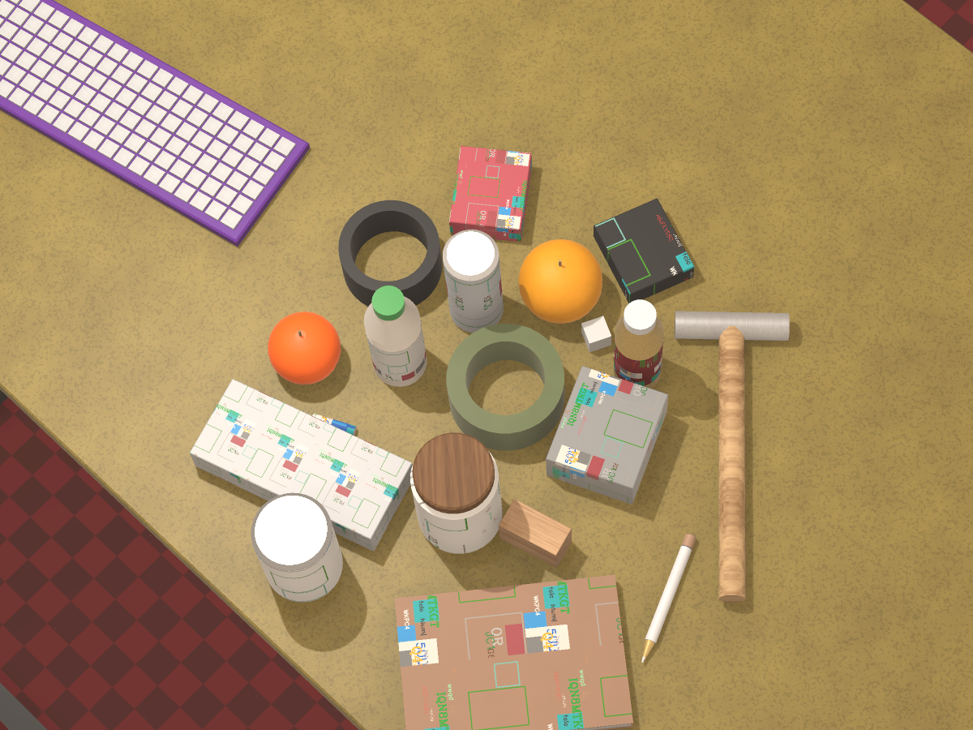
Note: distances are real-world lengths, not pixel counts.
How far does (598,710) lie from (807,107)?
66.5 centimetres

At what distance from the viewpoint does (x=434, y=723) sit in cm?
217.0

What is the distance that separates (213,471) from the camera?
2.27 meters

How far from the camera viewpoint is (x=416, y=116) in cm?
242.4

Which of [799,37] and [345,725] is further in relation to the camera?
[345,725]

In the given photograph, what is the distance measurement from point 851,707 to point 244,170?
801mm

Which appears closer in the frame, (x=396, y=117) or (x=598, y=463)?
(x=598, y=463)

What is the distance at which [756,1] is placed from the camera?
2.46 m

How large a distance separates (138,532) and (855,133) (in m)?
1.30

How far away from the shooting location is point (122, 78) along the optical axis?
2435 mm

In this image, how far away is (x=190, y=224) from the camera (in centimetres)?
238.8

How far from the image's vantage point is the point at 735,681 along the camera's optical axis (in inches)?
86.26

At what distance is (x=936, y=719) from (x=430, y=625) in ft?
1.55

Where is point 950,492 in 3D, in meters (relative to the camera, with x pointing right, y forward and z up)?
(0.441, 2.251, -0.121)

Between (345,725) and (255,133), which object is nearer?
(255,133)

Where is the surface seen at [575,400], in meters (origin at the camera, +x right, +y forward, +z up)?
(0.084, 2.249, -0.033)

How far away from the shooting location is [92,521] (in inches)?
128.99
